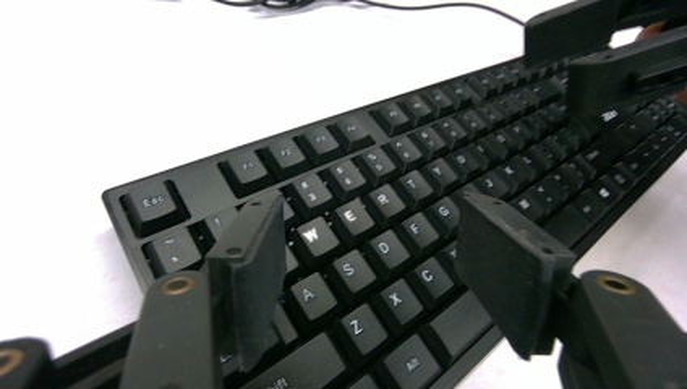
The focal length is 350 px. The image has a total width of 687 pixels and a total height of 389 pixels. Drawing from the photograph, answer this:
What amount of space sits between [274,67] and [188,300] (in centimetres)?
18.7

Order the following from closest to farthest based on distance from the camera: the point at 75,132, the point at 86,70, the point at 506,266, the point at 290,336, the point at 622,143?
the point at 506,266
the point at 290,336
the point at 75,132
the point at 86,70
the point at 622,143

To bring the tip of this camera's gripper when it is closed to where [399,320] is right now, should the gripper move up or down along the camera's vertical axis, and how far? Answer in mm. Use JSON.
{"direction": "down", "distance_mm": 39}

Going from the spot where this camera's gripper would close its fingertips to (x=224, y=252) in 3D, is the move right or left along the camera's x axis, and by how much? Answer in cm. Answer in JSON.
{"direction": "left", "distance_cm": 3.5}

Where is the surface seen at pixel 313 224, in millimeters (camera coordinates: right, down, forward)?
(-12, 12, 141)

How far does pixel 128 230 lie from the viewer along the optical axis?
0.408 ft

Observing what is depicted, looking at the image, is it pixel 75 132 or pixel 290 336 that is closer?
pixel 290 336

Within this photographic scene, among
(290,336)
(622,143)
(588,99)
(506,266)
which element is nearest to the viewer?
(506,266)

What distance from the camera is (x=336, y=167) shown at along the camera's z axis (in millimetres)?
159

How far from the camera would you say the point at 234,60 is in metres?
0.214

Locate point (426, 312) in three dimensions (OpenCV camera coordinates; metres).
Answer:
(0.033, 0.047, 0.140)

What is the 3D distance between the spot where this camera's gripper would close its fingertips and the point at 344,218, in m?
0.034

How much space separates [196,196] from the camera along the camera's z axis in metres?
0.137

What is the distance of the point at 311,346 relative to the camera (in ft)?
0.385

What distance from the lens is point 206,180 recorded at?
0.466 feet

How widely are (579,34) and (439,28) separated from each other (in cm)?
15.1

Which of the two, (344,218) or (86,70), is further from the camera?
(86,70)

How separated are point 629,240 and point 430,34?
0.685 ft

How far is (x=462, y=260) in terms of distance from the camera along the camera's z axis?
0.101 metres

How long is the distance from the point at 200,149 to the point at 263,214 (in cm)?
10.0

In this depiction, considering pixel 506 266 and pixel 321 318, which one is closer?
pixel 506 266

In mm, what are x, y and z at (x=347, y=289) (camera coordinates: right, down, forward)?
(1, 35, 131)

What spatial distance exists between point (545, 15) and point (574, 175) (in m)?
0.092

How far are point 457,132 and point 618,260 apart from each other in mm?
122

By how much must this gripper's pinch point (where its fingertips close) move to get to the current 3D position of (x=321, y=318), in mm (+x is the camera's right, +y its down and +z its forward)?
(-17, 36, 10)

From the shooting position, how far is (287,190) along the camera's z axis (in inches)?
5.89

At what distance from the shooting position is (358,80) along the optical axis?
0.773 feet
